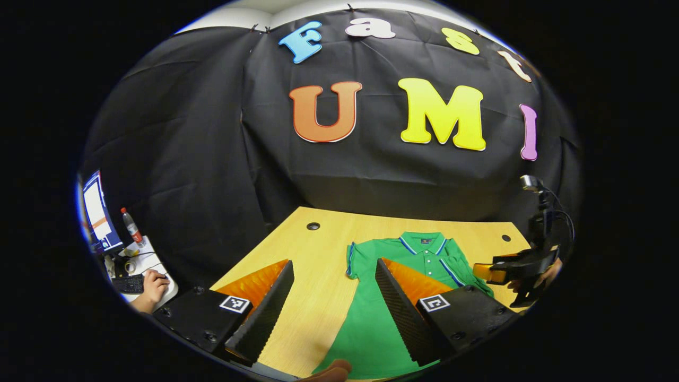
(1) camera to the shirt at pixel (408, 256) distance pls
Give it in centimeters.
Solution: roughly 45.9 centimeters
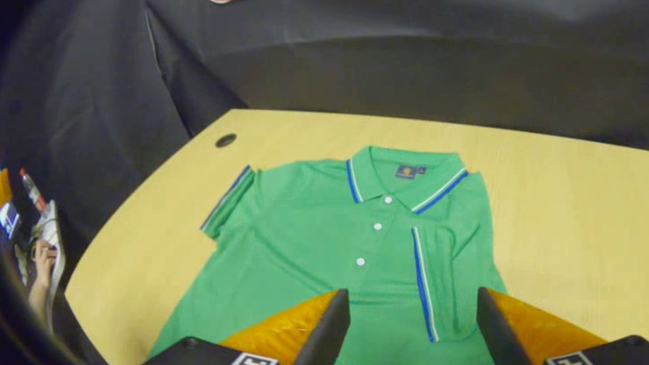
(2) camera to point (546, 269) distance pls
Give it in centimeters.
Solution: roughly 21.7 centimeters
